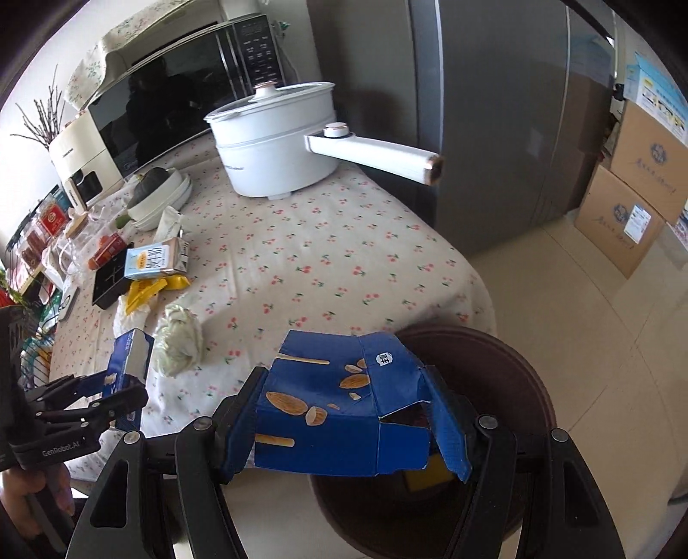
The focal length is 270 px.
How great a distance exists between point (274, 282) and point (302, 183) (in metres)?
0.208

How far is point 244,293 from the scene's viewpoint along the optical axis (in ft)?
0.993

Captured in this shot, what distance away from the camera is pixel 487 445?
0.205 ft

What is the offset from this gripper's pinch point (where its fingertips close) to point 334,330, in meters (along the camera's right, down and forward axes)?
(-0.012, -0.009, 0.127)

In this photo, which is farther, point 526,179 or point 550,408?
point 526,179

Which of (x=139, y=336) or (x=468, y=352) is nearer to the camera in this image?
(x=139, y=336)

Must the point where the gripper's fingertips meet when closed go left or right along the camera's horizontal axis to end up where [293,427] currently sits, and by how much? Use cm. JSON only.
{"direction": "left", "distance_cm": 2.0}

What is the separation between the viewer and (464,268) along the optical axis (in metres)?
0.286

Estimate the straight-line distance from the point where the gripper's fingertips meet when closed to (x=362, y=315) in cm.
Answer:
13.6

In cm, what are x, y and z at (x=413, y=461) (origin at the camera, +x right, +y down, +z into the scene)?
(2.6, 6.1, 8.7)

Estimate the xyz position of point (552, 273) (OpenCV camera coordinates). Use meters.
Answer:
(0.625, -0.089, 0.617)

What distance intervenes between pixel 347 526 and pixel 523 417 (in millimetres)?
225

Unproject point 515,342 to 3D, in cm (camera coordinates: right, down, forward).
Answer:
(40.3, 9.3, 53.1)

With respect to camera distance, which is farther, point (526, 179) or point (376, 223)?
point (526, 179)

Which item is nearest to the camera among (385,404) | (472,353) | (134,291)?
(385,404)

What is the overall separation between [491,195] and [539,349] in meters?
0.382

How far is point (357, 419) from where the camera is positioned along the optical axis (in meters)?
0.089

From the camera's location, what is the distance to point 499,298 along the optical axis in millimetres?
600

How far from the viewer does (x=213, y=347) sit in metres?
0.260

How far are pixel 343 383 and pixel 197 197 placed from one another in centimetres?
58.1

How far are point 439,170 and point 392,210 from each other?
10.1 centimetres

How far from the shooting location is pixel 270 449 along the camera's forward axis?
8.5 centimetres

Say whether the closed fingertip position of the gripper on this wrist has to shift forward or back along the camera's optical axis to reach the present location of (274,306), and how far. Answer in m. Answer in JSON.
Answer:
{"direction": "forward", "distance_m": 0.154}

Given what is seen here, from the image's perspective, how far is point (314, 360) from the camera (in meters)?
0.129

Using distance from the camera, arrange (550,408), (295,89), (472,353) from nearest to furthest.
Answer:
(550,408) < (472,353) < (295,89)

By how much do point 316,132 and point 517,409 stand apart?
477mm

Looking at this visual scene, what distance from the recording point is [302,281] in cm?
30.2
